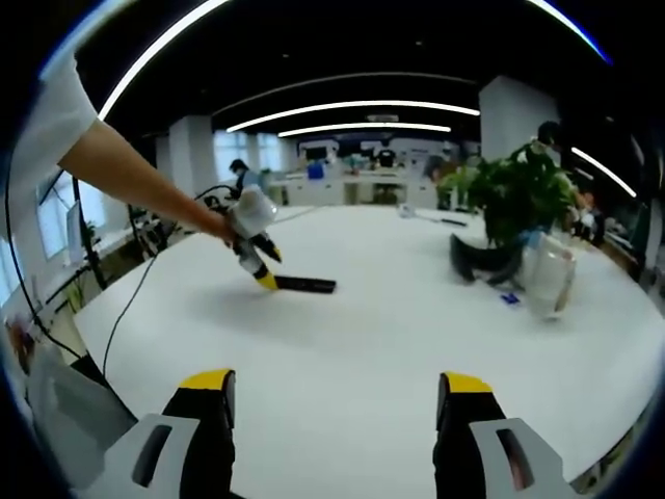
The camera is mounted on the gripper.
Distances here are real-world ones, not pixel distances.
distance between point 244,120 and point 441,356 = 5.0 m
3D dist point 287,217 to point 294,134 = 4.2 m
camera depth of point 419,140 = 3.6 m
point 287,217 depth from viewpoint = 1.0 m
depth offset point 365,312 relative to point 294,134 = -3.8 m
